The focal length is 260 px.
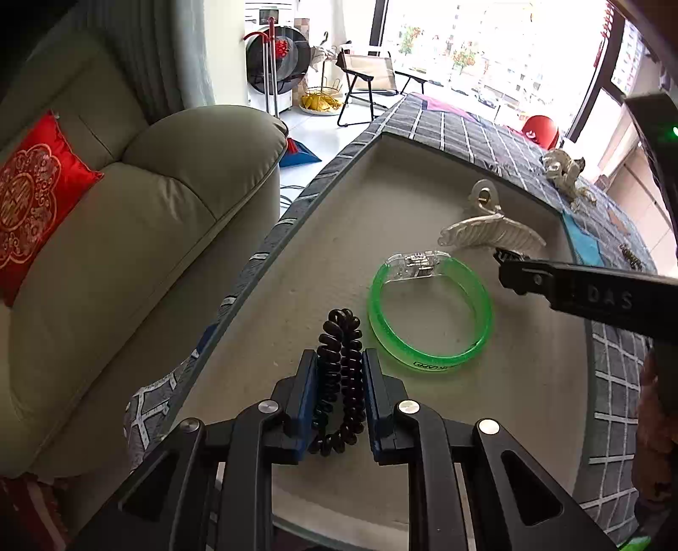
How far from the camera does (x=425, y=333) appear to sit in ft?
0.476

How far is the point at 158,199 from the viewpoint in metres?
0.316

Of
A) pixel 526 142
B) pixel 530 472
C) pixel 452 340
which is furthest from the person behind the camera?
pixel 526 142

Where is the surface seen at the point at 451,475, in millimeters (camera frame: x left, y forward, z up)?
(-26, 47, -44)

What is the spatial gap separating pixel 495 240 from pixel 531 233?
3.4 cm

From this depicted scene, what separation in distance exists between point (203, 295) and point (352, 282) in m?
0.369

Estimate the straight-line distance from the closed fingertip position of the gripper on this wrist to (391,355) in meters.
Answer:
0.028

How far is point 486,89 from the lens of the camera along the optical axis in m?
1.386

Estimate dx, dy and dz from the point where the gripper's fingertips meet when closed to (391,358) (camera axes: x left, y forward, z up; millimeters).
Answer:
(-27, 6, -2)

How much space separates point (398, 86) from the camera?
137.6 cm

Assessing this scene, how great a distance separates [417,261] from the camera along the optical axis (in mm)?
159

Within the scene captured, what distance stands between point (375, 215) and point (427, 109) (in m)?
0.388

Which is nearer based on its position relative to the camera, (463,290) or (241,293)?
(241,293)

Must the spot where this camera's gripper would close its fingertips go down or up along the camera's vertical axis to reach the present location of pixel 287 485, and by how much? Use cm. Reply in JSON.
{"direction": "down", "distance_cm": 5.7}

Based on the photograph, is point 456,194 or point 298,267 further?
point 456,194

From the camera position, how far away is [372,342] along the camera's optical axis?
141 mm

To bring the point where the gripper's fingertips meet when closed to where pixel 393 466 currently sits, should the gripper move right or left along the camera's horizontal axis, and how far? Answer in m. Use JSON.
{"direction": "right", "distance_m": 0.025}

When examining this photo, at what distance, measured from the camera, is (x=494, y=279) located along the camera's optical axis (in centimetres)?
17.4

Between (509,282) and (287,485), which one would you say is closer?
(287,485)

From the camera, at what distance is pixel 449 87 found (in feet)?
4.966

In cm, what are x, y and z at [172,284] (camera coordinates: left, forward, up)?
(27.7, 36.4, 1.0)

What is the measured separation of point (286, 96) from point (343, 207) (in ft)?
6.339

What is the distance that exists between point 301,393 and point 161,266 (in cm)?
36.3

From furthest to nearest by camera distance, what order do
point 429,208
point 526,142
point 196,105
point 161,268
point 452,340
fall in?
1. point 196,105
2. point 526,142
3. point 161,268
4. point 429,208
5. point 452,340

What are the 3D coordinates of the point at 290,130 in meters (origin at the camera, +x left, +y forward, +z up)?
(0.328, 1.437, 1.029)

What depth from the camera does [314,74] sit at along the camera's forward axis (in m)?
1.492

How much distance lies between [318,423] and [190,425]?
2.38 inches
